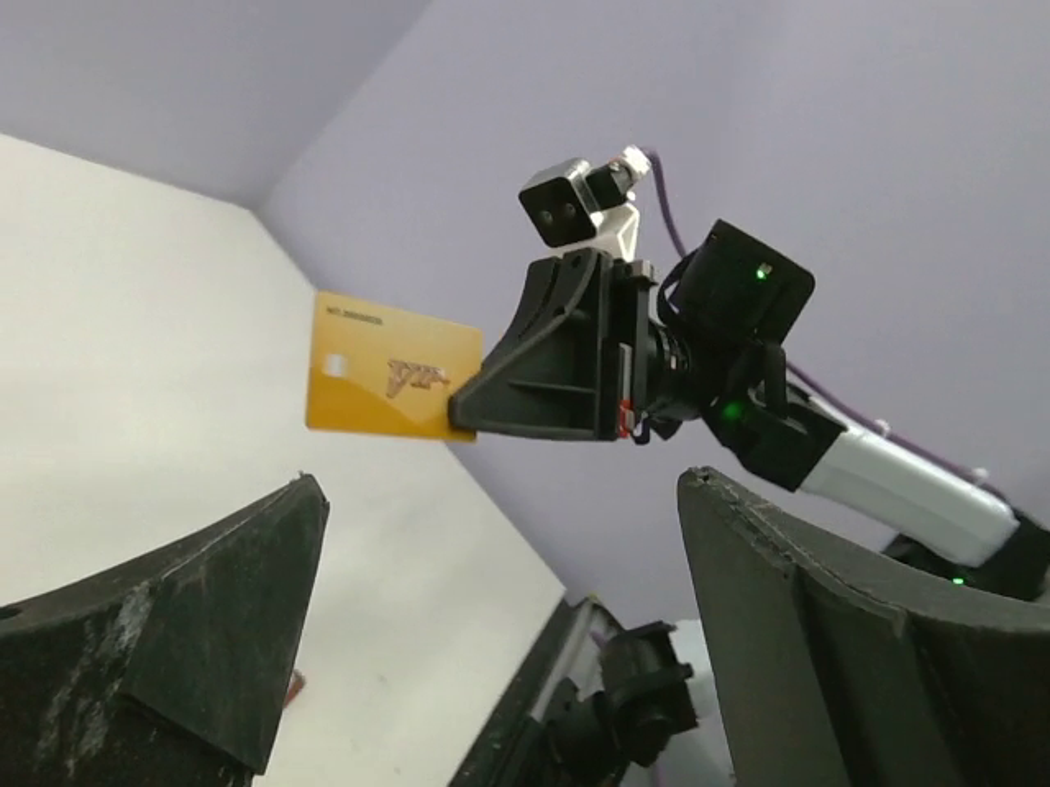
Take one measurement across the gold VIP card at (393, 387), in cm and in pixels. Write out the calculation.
Real size ≈ 5.4 cm
Edge pixels: (389, 434), (400, 310)
Size in the image = √((400 - 389)² + (434 - 310)²) = 124 px
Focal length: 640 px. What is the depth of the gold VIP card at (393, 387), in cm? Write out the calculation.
Distance from the camera = focal length × real size / size in the image = 640 × 5.4 / 124 = 27.9 cm
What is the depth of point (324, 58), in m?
0.80
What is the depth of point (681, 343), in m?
0.39
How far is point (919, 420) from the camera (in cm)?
75.1
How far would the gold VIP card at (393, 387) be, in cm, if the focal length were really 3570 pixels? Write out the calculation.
Distance from the camera = focal length × real size / size in the image = 3570 × 5.4 / 124 = 155.5 cm
